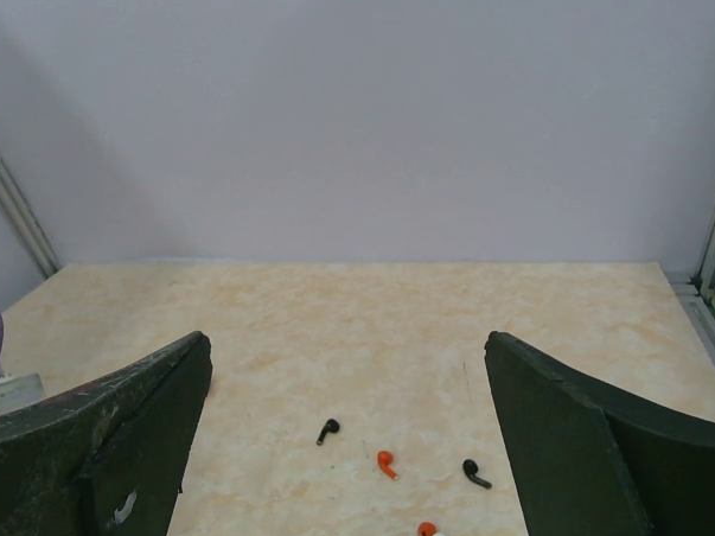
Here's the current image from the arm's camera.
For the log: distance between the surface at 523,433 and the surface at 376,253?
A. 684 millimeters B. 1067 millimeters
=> A
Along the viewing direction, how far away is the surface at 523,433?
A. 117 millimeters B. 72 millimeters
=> A
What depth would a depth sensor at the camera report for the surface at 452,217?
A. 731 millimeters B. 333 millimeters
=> A
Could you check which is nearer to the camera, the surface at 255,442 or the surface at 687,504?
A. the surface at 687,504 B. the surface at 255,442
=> A
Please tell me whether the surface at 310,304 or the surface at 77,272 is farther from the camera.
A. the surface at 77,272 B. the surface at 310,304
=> A
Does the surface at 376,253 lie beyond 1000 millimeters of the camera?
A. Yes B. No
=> B
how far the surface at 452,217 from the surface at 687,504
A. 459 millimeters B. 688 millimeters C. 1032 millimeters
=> B
